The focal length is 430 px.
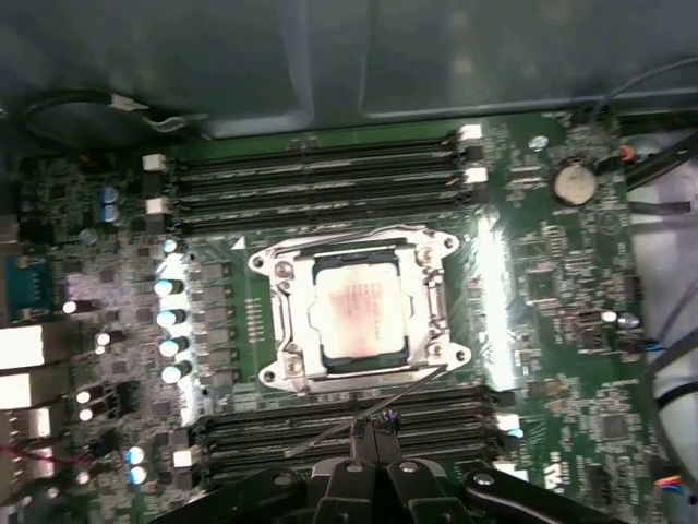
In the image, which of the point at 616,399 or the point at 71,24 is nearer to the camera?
the point at 71,24

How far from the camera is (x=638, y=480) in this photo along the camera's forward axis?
21.7 centimetres

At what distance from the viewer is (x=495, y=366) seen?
8.52 inches

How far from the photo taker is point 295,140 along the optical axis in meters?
0.217

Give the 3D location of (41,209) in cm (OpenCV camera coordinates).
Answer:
(-15.2, -2.9, 21.3)

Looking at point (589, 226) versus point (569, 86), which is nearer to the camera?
point (569, 86)

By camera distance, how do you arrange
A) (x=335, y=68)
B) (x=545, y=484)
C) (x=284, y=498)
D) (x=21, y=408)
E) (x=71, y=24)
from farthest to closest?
(x=545, y=484), (x=21, y=408), (x=335, y=68), (x=71, y=24), (x=284, y=498)

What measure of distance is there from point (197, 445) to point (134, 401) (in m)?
0.041

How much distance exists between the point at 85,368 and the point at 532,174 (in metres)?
0.244

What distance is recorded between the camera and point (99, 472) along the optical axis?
20.7 centimetres

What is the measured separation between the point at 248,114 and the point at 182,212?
0.184ft

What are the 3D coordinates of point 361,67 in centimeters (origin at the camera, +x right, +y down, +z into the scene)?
(0.5, -7.6, 16.4)

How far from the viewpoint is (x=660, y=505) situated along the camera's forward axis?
0.217m

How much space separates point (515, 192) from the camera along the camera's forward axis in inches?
8.67

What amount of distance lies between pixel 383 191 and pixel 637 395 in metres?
0.166

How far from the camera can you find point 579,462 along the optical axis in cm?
21.6

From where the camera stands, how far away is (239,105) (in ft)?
0.623
